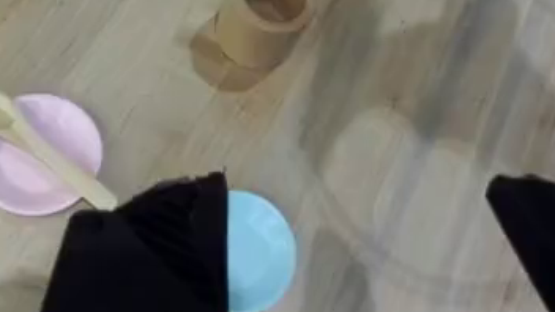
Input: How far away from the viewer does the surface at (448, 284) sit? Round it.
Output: About 41 cm.
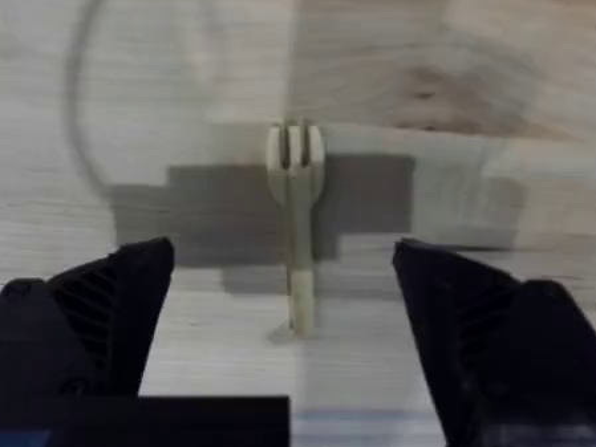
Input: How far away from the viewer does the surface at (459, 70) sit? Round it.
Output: About 20 cm.
